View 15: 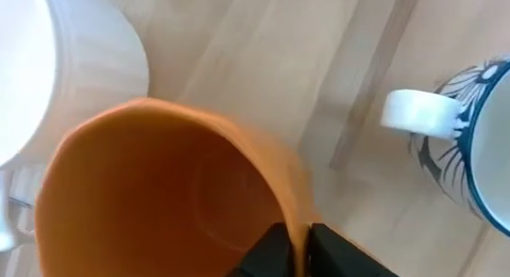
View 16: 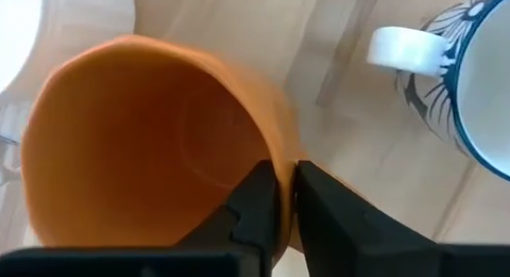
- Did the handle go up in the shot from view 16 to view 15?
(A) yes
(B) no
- B
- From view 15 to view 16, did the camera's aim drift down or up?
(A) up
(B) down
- B
